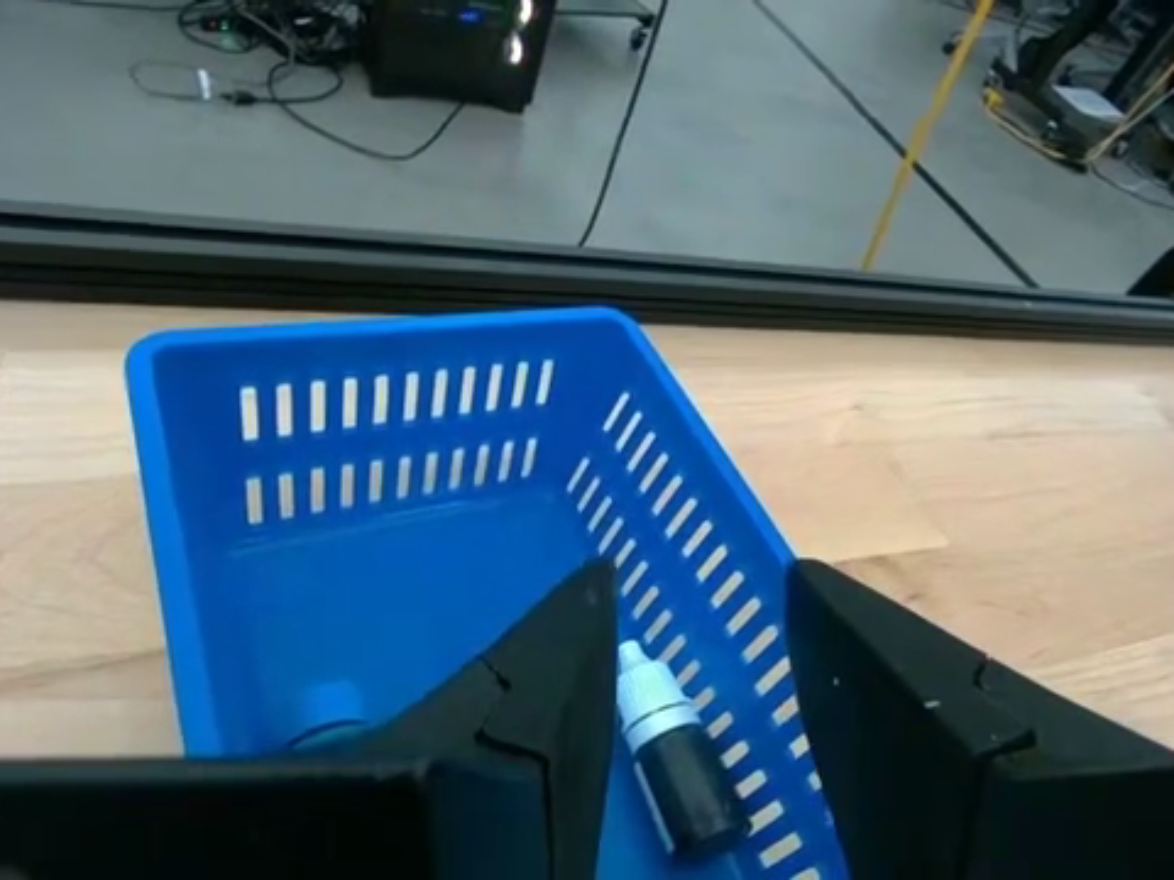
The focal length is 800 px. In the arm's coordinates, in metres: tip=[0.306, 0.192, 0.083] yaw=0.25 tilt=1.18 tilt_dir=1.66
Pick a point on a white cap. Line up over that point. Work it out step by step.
White cap: pixel (654, 705)
Where the gripper would land: (521, 821)
Offset right in the picture: about 0.023 m
Offset up in the picture: about 0.022 m
Picture right, in the arm's axes = (cos(yaw), sin(yaw)) = (cos(0.25), sin(0.25)) = (0.969, 0.247)
Picture up, in the arm's axes = (-sin(yaw), cos(yaw)) = (-0.247, 0.969)
Move = offset right * picture right + offset up * picture up = 0.023 * (0.969, 0.247) + 0.022 * (-0.247, 0.969) = (0.017, 0.027) m
Target = tip + move = (0.306, 0.192) + (0.017, 0.027) = (0.323, 0.219) m
Length of the move = sqrt(0.017^2 + 0.027^2) = 0.032 m
Lined up before moving (within 0.02 m)? 0.032 >= 0.02, so no
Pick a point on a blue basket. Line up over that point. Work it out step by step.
Blue basket: pixel (399, 465)
Where the gripper would land: (521, 821)
Offset right in the picture: about -0.044 m
Offset up in the picture: about 0.076 m
Picture right, in the arm's axes = (cos(yaw), sin(yaw)) = (cos(0.25), sin(0.25)) = (0.969, 0.247)
Picture up, in the arm's axes = (-sin(yaw), cos(yaw)) = (-0.247, 0.969)
Move = offset right * picture right + offset up * picture up = -0.044 * (0.969, 0.247) + 0.076 * (-0.247, 0.969) = (-0.061, 0.063) m
Target = tip + move = (0.306, 0.192) + (-0.061, 0.063) = (0.245, 0.255) m
Length of the move = sqrt((-0.061)^2 + 0.063^2) = 0.088 m
Lined up before moving (within 0.02 m)? 0.088 >= 0.02, so no
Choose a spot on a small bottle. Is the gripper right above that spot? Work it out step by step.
Small bottle: pixel (698, 810)
Where the gripper would land: (521, 821)
Offset right in the picture: about 0.032 m
Offset up in the picture: about 0.000 m
Picture right, in the arm's axes = (cos(yaw), sin(yaw)) = (cos(0.25), sin(0.25)) = (0.969, 0.247)
Picture up, in the arm's axes = (-sin(yaw), cos(yaw)) = (-0.247, 0.969)
Move = offset right * picture right + offset up * picture up = 0.032 * (0.969, 0.247) + 0.000 * (-0.247, 0.969) = (0.031, 0.008) m
Target = tip + move = (0.306, 0.192) + (0.031, 0.008) = (0.337, 0.200) m
Length of the move = sqrt(0.031^2 + 0.008^2) = 0.032 m
Lined up (within 0.02 m)? 0.032 >= 0.02, so no
